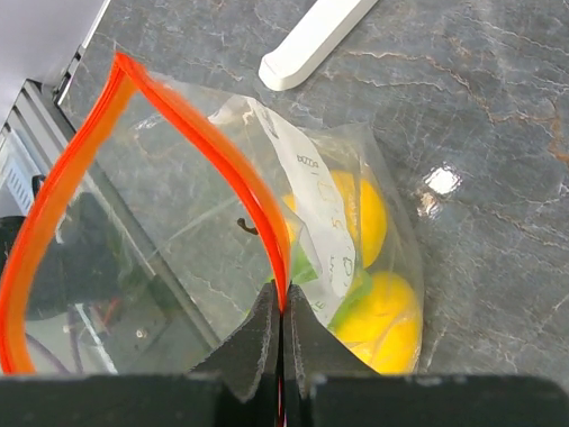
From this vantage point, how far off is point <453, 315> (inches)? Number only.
12
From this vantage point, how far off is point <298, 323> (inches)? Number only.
4
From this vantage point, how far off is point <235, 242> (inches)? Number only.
16
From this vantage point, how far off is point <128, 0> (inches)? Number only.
20
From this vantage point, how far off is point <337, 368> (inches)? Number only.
3
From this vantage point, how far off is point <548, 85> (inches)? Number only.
11
